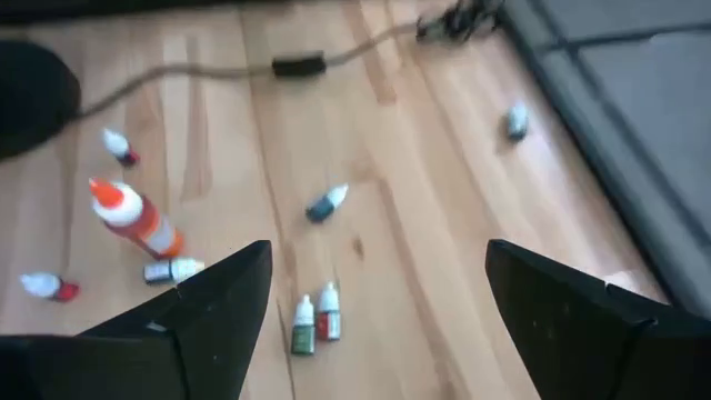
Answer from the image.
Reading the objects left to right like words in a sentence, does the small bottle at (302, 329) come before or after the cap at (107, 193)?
after
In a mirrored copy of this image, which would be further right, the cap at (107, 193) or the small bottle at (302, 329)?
the cap
